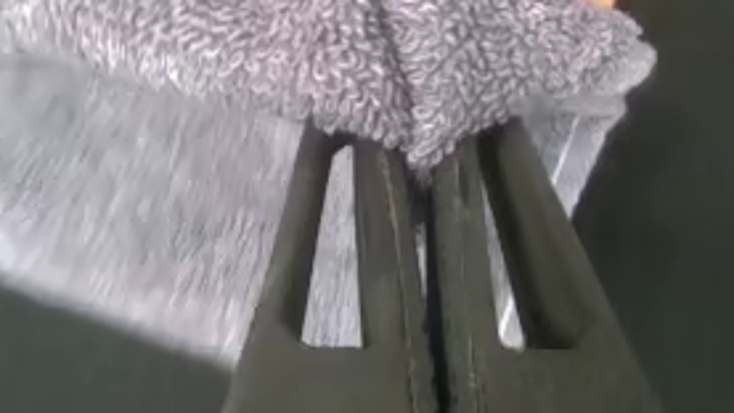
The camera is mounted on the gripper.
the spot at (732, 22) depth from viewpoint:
6.8 in.
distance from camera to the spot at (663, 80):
7.0 in.
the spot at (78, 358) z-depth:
7.8 in.
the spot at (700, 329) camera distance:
7.5 in.
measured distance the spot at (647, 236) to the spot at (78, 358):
5.1 in.
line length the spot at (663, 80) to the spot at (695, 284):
1.8 in.
